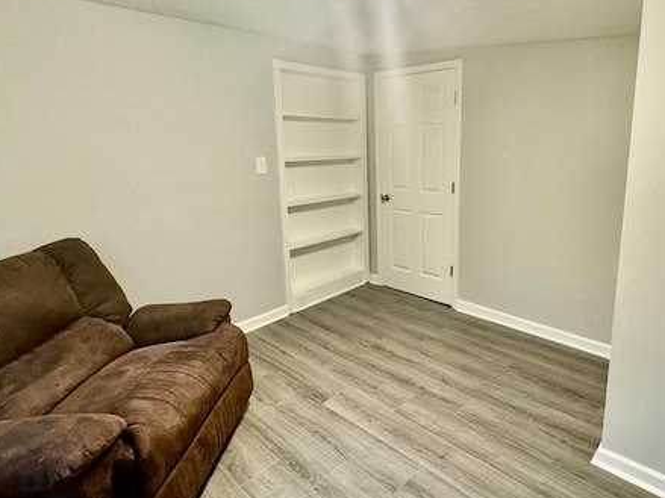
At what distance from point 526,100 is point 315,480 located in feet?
8.83

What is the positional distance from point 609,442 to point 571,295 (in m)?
1.18

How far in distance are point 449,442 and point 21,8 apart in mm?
2947

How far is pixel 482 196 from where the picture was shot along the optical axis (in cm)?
310

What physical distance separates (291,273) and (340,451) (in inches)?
70.4

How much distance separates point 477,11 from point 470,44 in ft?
2.97

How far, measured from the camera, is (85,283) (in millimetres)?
2206

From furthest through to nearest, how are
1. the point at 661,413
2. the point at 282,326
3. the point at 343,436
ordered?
the point at 282,326, the point at 343,436, the point at 661,413

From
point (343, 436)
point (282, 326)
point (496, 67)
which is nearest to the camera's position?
point (343, 436)

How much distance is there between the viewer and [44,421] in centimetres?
148

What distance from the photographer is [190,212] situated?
2.82 metres

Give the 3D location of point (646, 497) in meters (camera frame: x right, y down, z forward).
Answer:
(1.36, 1.07, 1.66)

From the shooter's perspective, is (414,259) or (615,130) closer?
(615,130)

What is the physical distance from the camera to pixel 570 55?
2.42 meters

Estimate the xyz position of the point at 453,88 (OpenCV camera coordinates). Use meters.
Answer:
(1.00, -1.31, 3.07)

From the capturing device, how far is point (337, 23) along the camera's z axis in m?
2.40

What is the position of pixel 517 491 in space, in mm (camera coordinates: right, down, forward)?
(812, 1042, 1738)

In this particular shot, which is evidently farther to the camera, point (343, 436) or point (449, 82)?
point (449, 82)

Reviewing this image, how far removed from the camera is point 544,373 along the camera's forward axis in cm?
252

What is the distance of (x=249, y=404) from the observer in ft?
8.02

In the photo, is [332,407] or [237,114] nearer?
[332,407]

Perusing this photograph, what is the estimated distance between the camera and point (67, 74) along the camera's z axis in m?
2.21

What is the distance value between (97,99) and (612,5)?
274 cm
